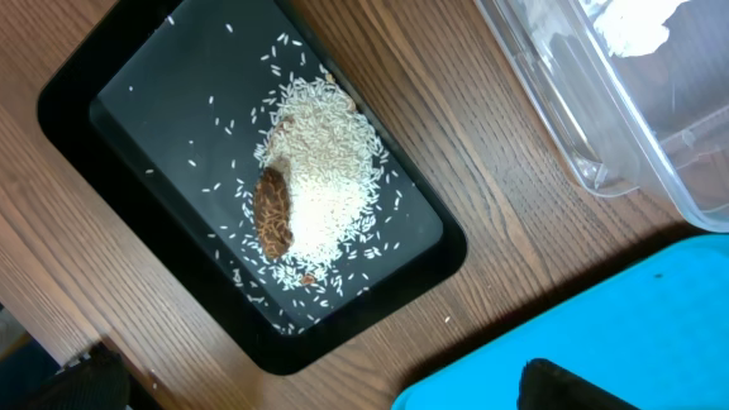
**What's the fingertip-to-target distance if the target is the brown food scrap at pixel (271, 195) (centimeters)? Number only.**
20.7

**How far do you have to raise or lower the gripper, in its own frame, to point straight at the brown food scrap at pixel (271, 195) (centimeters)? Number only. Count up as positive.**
-3.4

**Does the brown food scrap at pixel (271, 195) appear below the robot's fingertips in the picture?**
no

